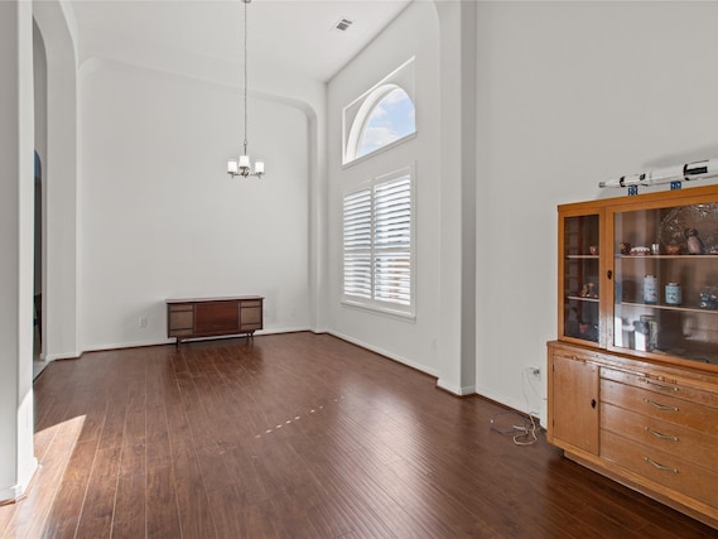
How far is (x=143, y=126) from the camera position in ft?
19.5

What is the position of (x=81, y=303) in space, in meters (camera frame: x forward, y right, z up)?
(5.54, -3.93, -0.48)

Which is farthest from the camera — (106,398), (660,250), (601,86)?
(106,398)

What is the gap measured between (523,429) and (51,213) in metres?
6.03

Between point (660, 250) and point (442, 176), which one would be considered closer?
point (660, 250)

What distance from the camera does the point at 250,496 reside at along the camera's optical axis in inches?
88.8

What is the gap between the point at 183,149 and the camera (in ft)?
20.5

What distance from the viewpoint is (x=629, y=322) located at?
7.94 feet

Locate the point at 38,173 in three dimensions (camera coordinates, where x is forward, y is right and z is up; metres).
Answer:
(6.15, -5.05, 1.51)

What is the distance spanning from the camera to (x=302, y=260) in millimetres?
7249

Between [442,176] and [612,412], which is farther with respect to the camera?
[442,176]

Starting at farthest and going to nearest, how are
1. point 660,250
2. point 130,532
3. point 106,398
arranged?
point 106,398 → point 660,250 → point 130,532

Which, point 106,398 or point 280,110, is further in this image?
point 280,110

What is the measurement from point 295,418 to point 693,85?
3.53 m

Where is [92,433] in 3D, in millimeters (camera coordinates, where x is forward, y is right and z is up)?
(3036, -2061, -1268)

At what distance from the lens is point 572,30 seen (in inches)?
121

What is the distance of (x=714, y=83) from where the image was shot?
7.53 feet

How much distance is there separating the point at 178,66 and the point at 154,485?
19.3ft

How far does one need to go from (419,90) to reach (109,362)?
17.0ft

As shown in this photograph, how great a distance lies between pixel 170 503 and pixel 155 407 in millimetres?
1635

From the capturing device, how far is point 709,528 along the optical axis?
2020mm

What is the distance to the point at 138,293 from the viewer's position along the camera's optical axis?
5.95m

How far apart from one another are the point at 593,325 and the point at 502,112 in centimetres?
207
